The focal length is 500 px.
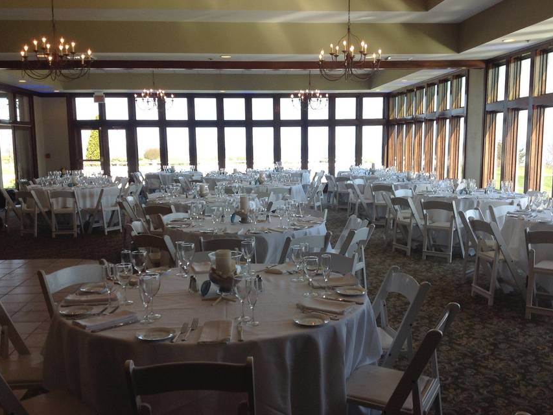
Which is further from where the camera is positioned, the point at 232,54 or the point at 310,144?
the point at 310,144

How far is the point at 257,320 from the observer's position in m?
2.60

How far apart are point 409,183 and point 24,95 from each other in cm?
1279

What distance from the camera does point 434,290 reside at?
5.94m

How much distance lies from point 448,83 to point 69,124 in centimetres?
1271

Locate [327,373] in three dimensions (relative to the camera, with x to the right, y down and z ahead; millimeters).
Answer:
(250, 819, 2450)

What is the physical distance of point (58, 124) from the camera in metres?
17.7

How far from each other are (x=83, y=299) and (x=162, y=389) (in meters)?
1.32

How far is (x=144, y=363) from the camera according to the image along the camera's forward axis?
232 centimetres

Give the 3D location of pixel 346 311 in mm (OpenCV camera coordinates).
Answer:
(377, 560, 2674)

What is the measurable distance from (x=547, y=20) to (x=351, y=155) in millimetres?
11435

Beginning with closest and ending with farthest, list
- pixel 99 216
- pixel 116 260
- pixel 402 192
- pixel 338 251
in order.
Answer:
pixel 338 251, pixel 116 260, pixel 402 192, pixel 99 216

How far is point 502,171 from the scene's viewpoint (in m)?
10.3

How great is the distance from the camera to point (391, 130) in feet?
58.1

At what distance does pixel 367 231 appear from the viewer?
4910 millimetres

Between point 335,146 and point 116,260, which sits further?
point 335,146

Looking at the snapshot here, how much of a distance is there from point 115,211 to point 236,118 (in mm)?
8514

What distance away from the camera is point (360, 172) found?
14.8 meters

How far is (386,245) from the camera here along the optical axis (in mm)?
8514

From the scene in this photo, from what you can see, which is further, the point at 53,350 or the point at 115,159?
the point at 115,159

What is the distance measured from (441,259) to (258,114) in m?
12.1

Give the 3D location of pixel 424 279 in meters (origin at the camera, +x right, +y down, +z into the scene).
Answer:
(1.94, 0.93, 6.46)

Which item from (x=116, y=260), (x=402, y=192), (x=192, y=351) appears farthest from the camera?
(x=402, y=192)
